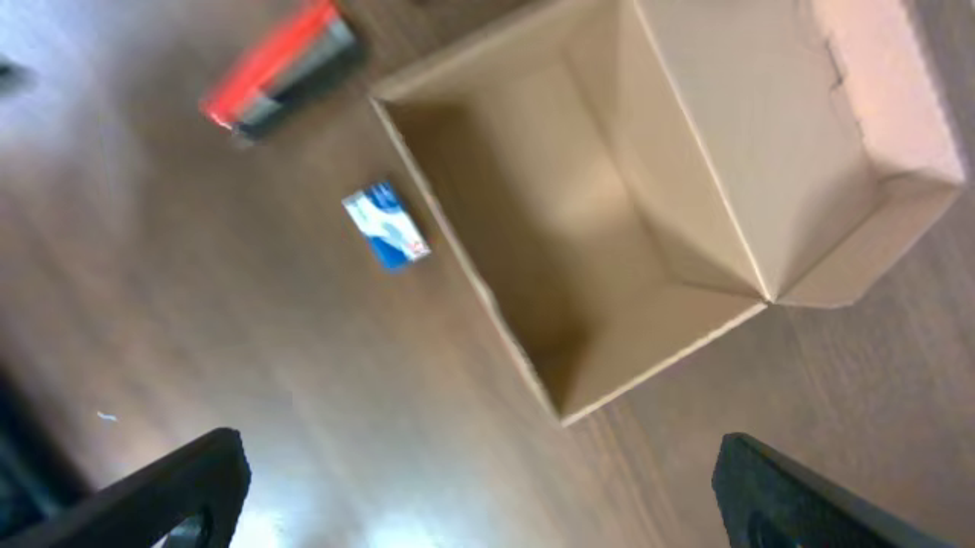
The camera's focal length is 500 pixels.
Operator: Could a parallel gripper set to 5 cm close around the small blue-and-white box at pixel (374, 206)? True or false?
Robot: True.
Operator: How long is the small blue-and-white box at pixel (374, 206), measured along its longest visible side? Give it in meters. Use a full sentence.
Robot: The estimated length of the small blue-and-white box at pixel (374, 206) is 0.055 m.
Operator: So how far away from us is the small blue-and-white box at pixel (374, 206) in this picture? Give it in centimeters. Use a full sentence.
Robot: Along the camera's viewing axis, the small blue-and-white box at pixel (374, 206) is 32.0 cm out.
